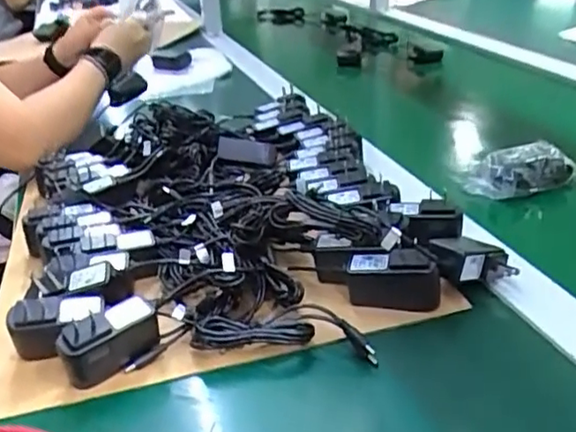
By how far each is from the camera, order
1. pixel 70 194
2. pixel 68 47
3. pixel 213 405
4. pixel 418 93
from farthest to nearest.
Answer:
1. pixel 418 93
2. pixel 68 47
3. pixel 70 194
4. pixel 213 405

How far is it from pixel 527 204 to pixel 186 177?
37.3 centimetres

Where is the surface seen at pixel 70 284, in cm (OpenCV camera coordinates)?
(-17.2, 5.4, 48.0)

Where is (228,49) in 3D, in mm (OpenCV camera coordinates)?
(-137, -380, 1398)

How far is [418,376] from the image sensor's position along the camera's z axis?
441 millimetres

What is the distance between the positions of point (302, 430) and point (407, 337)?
0.114 m

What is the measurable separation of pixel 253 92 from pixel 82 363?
30.76 inches

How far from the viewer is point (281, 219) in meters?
0.533

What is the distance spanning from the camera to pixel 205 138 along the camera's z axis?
27.78 inches

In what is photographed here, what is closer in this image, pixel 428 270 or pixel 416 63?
pixel 428 270

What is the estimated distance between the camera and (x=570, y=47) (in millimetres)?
1117

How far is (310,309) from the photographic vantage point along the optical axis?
0.475 meters

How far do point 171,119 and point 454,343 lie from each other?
45.7 cm

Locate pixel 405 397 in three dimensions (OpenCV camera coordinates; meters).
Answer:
(0.081, 0.125, 0.427)

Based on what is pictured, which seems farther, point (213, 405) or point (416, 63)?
point (416, 63)

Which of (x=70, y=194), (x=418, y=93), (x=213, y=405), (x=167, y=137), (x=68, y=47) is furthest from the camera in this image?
(x=418, y=93)

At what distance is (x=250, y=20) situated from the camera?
92.33 inches

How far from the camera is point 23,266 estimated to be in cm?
62.0

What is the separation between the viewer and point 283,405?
1.416 ft

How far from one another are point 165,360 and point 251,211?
0.488ft

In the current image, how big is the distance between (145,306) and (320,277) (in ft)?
0.519

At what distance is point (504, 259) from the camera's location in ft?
1.676
